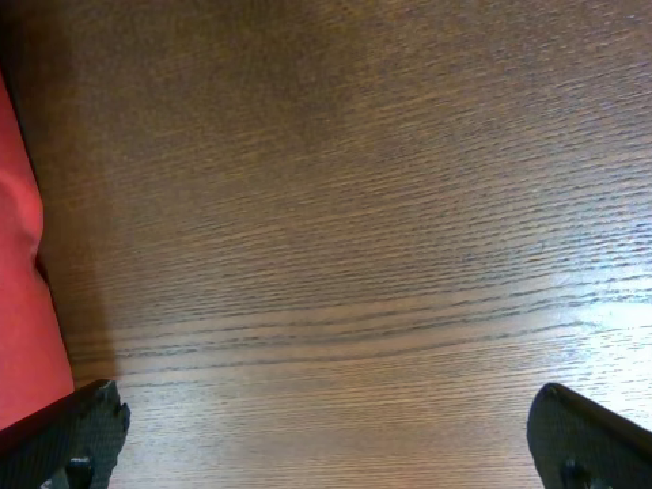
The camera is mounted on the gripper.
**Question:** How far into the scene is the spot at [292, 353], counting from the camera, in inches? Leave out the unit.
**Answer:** 8.2

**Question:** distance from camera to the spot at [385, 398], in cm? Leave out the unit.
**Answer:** 20.8

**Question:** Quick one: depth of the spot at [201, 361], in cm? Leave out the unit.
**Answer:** 21.8

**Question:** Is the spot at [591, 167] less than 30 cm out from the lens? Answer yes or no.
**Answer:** Yes

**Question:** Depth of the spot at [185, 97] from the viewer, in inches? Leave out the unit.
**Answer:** 6.6

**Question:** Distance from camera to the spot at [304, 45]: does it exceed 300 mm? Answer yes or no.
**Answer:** No

